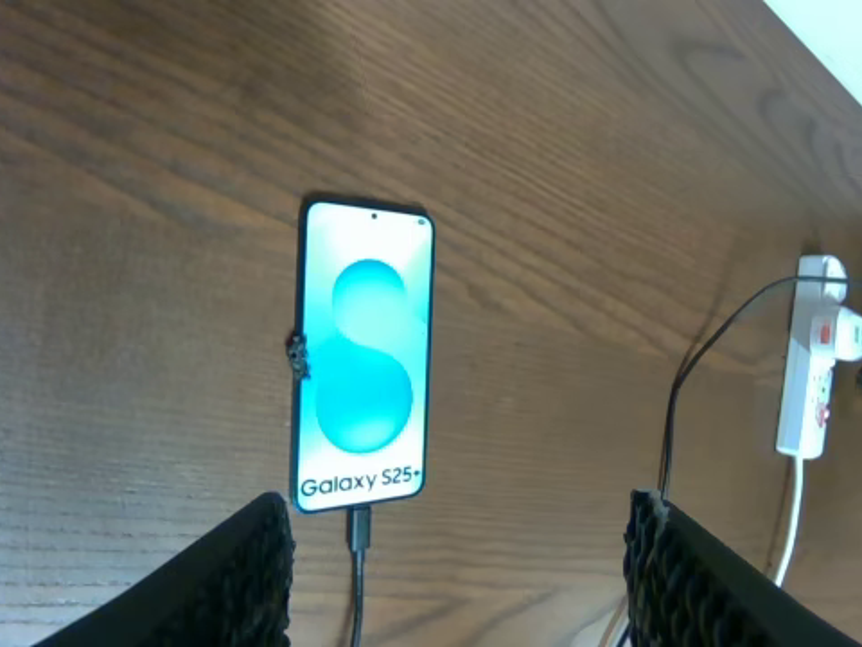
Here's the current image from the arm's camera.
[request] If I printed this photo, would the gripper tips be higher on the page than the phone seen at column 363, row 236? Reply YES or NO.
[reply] NO
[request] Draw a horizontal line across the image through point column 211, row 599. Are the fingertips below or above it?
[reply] above
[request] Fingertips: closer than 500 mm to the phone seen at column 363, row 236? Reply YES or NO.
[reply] YES
